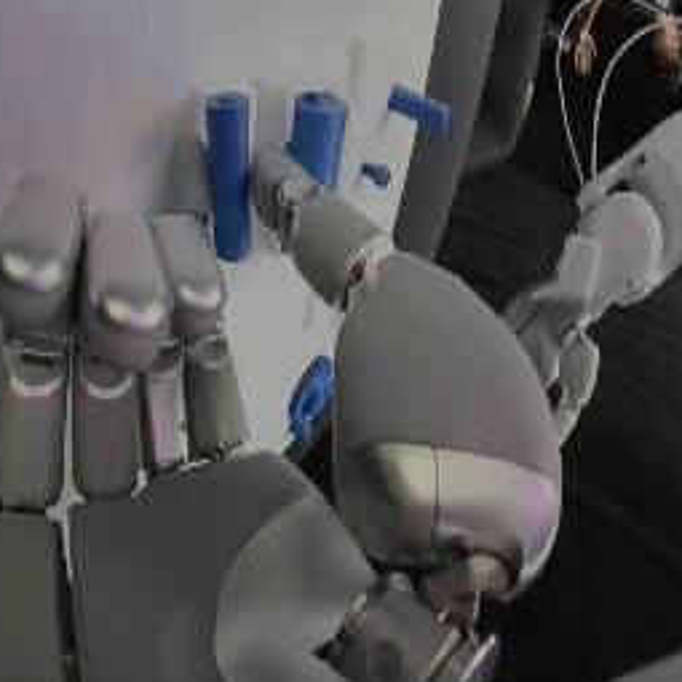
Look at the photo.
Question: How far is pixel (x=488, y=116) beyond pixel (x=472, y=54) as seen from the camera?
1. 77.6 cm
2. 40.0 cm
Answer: 1

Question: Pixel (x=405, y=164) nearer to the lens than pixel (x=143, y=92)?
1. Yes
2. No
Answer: 2

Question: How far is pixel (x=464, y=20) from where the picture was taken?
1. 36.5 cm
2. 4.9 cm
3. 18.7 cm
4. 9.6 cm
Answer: 1

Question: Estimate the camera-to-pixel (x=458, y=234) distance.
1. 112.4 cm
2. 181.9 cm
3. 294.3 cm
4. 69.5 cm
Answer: 2

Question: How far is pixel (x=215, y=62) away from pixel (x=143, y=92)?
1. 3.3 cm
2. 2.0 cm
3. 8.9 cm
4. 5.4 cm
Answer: 1

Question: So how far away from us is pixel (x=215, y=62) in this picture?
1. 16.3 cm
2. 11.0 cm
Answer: 2

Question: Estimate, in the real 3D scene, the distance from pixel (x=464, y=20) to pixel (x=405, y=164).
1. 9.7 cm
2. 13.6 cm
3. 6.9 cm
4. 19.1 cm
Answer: 4

